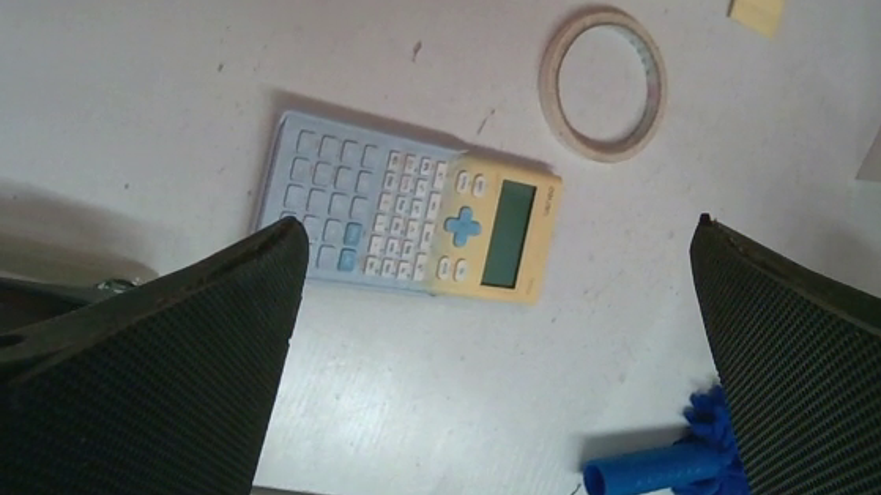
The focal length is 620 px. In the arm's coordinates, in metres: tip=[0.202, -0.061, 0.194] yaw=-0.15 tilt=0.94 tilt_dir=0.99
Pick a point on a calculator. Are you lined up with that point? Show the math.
Calculator: pixel (404, 213)
Going straight down, the gripper lands at: (326, 178)
Gap right in the image ≈ 0.038 m
Gap up in the image ≈ -0.019 m
Image right, in the arm's axes = (cos(yaw), sin(yaw)) = (cos(-0.15), sin(-0.15)) = (0.989, -0.149)
Image up, in the arm's axes = (-sin(yaw), cos(yaw)) = (0.149, 0.989)
Move = gap right · image right + gap up · image up = 0.038 · (0.989, -0.149) + (-0.019) · (0.149, 0.989) = (0.035, -0.024) m
New position = tip + move = (0.202, -0.061) + (0.035, -0.024) = (0.237, -0.085) m
Distance to move = √(0.035² + (-0.024)²) = 0.042 m
Lined up (within 0.02 m)? 0.042 ≥ 0.02, so no
